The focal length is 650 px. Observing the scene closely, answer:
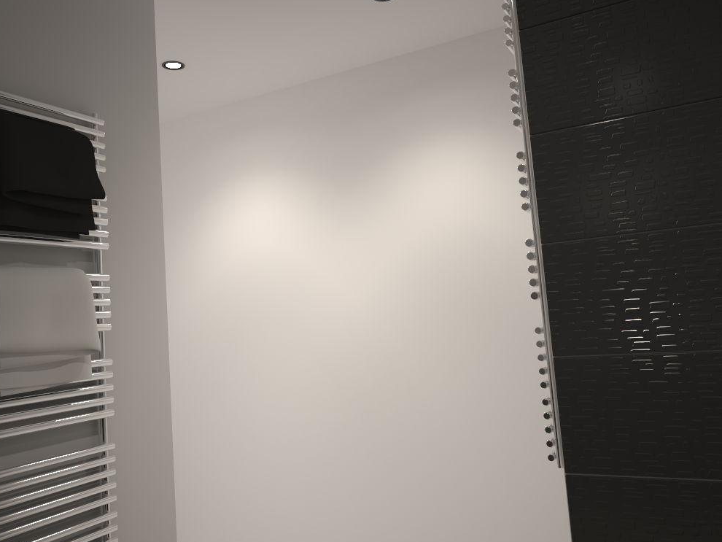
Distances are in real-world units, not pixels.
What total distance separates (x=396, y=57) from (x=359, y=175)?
1.99 ft

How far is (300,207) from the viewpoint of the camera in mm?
3402

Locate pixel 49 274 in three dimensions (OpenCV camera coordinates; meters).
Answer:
(-0.79, 0.01, 1.63)

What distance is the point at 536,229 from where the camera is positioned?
5.53 ft

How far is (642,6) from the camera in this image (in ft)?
4.98

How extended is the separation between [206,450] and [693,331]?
2857 millimetres

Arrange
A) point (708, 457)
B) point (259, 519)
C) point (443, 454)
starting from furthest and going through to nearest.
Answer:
point (259, 519) > point (443, 454) > point (708, 457)

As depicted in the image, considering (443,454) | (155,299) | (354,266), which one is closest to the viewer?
(155,299)

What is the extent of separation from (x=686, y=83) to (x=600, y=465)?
91cm

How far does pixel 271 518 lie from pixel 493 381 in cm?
143

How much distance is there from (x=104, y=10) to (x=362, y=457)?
7.36 ft

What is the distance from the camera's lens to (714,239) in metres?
1.44

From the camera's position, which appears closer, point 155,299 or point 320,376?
point 155,299

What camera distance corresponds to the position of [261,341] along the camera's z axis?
3.49m

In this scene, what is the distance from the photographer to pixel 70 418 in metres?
1.68

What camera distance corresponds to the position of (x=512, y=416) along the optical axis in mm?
2836

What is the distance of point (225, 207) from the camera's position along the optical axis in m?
3.64

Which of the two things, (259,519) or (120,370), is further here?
(259,519)

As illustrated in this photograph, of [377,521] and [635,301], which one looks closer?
[635,301]

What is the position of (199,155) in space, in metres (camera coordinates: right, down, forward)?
(-0.94, -0.67, 3.75)

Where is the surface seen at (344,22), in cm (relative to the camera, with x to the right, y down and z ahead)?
(-7, -107, 276)

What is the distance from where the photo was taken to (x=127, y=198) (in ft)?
6.46

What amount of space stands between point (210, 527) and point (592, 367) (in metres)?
2.75
